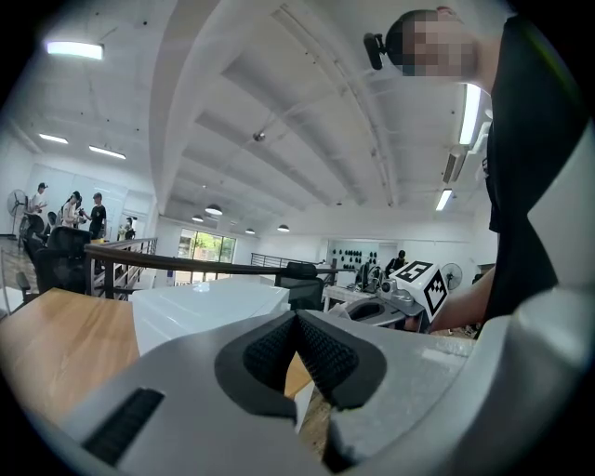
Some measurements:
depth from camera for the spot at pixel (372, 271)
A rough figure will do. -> ~2.1 metres
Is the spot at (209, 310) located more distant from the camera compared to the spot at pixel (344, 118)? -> no
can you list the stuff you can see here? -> there's a gripper with dark ridged fingers, a wooden table, a white box-like object, a cube with black and white markers, office chairs, a railing, fans, ceiling lights and several people.
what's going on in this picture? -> a fisheye view from a gripper shows a bright, white-ceilinged workspace with a person in a dark top standing close by on the right and other people in the background.
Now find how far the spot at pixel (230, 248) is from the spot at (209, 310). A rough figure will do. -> ~6.4 metres
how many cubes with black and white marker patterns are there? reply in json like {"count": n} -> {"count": 1}
